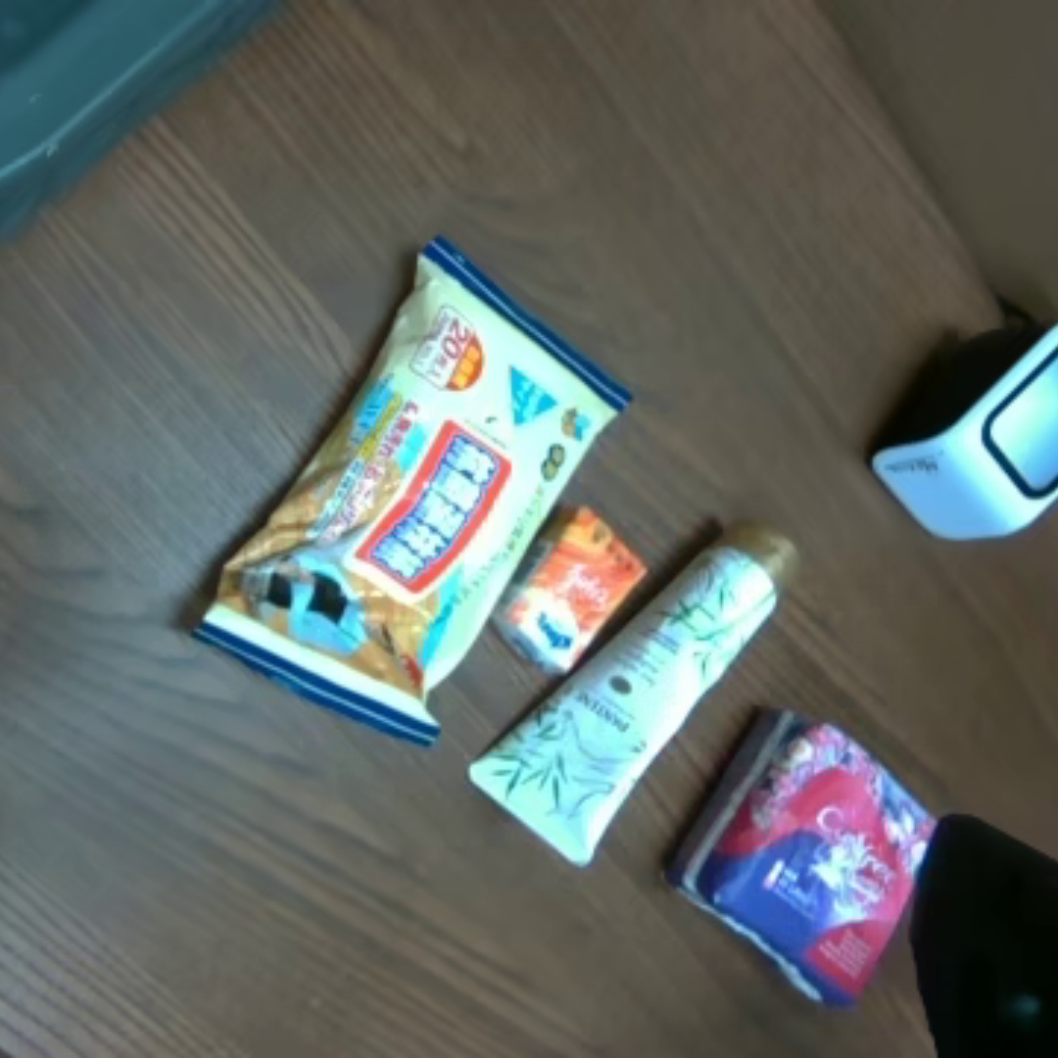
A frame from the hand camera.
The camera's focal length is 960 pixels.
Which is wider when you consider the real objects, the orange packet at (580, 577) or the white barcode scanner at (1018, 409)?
white barcode scanner
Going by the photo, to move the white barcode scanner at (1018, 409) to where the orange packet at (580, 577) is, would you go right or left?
left
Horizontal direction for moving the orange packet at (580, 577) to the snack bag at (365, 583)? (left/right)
left
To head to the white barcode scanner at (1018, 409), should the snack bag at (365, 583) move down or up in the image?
up
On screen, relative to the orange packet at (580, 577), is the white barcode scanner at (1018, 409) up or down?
up
